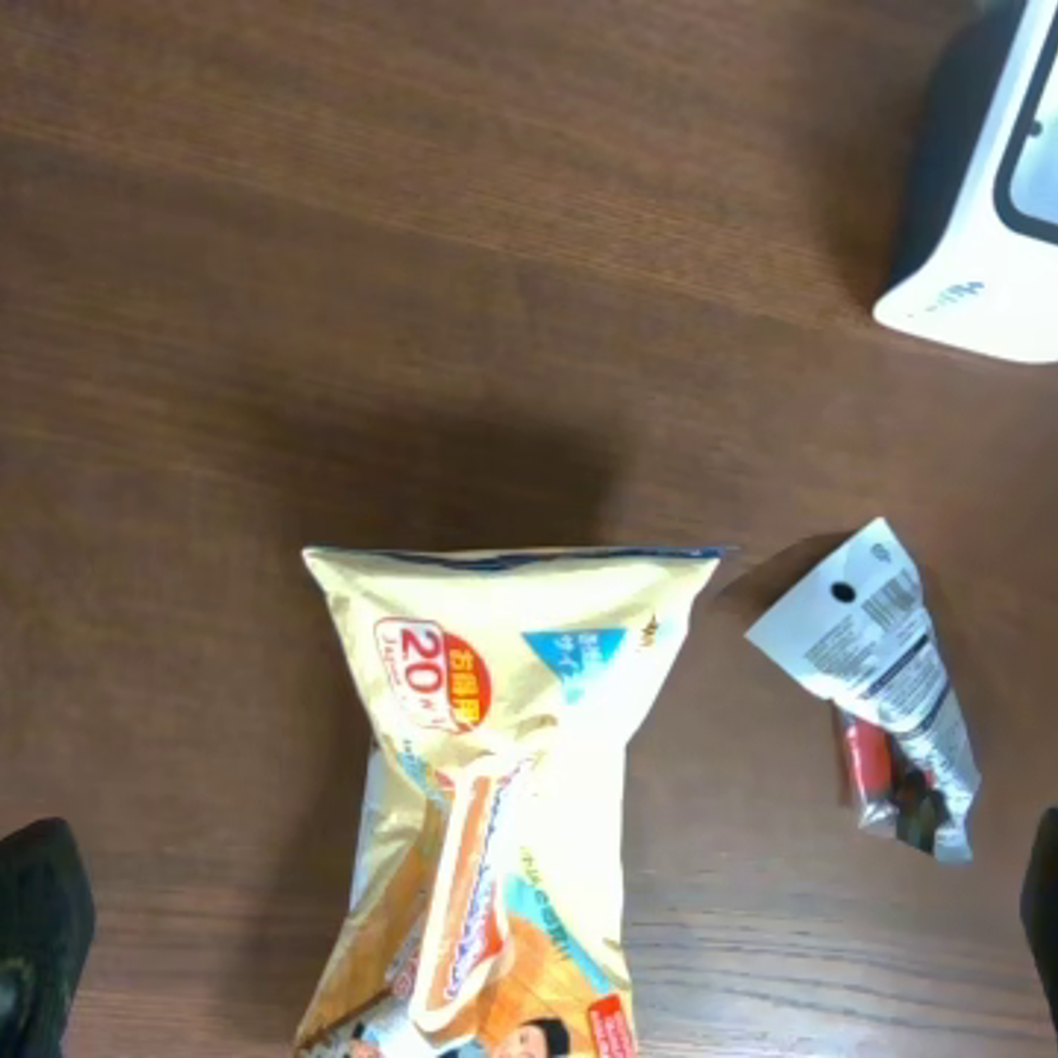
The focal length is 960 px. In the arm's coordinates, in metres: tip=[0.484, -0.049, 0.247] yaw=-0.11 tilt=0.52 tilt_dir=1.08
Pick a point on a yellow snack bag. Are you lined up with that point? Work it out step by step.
Yellow snack bag: at (512, 645)
Where the gripper would land: (428, 662)
Error right in the image ≈ 0.026 m
Error up in the image ≈ 0.005 m
Image right, in the arm's axes = (cos(yaw), sin(yaw)) = (cos(-0.11), sin(-0.11)) = (0.994, -0.110)
Image up, in the arm's axes = (-sin(yaw), cos(yaw)) = (0.110, 0.994)
Move = error right * image right + error up * image up = 0.026 * (0.994, -0.110) + 0.005 * (0.110, 0.994) = (0.026, 0.002) m
Goal = tip + move = (0.484, -0.049) + (0.026, 0.002) = (0.510, -0.047) m
Distance to move = sqrt(0.026^2 + 0.002^2) = 0.026 m
Lined up (within 0.02 m)? 0.026 >= 0.02, so no
